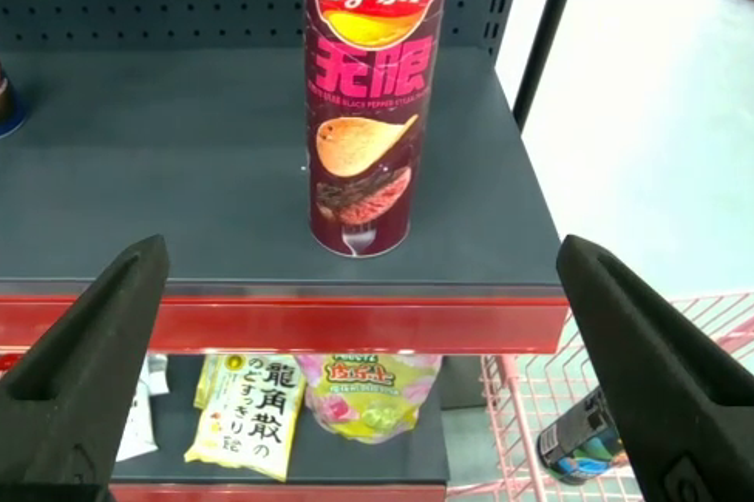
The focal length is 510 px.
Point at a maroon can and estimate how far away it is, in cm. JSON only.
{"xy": [373, 30], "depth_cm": 20.1}
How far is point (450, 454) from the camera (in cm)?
116.8
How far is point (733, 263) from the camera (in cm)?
164.4
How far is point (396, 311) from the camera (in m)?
0.30
